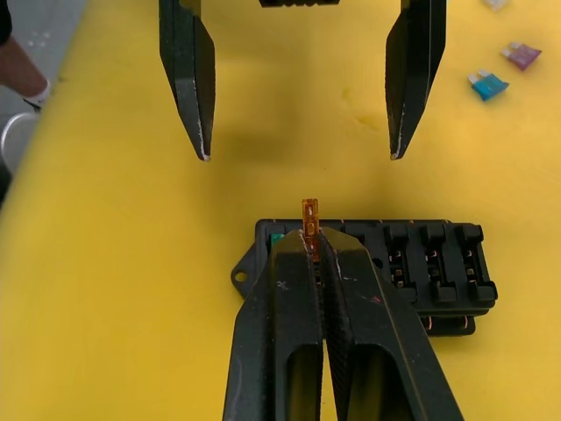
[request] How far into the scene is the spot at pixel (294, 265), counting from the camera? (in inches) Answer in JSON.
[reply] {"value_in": 2.9}
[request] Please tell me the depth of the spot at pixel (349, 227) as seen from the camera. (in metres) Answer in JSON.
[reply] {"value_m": 0.147}
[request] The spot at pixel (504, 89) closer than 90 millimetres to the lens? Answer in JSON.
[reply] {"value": false}
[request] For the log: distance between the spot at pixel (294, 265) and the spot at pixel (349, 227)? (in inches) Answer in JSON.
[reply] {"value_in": 3.1}
